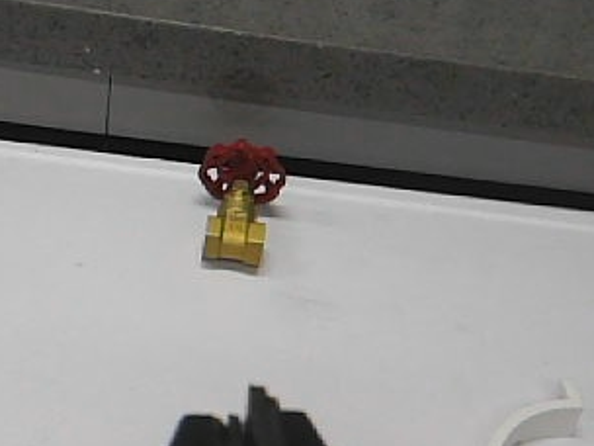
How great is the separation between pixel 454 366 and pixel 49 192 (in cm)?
25.6

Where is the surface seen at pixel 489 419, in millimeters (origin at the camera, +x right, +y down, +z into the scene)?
(94, 97, 476)

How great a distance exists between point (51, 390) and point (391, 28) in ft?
1.009

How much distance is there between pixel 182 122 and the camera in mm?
608

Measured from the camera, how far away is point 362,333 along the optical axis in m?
0.511

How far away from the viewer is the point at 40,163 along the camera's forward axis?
589 millimetres

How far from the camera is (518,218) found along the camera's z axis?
24.61 inches

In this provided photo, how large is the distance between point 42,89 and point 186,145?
9.7cm

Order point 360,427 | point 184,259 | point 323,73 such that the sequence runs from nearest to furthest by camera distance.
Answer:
1. point 360,427
2. point 184,259
3. point 323,73

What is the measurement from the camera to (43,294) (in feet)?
1.618

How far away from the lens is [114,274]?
51.6cm

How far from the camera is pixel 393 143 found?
2.031 feet

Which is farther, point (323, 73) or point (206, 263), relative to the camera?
point (323, 73)

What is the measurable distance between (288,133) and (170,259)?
0.129 metres

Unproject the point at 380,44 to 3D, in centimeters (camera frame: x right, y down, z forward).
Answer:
(4.9, -10.7, 58.1)

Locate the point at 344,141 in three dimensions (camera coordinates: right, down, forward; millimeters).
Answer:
(30, -52, 618)

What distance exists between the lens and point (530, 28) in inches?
24.66

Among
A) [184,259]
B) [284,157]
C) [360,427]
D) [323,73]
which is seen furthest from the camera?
[284,157]

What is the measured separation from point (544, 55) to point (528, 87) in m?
0.022

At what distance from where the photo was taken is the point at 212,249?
0.532 m

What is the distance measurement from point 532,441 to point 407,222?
17.8 centimetres

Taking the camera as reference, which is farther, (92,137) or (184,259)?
(92,137)
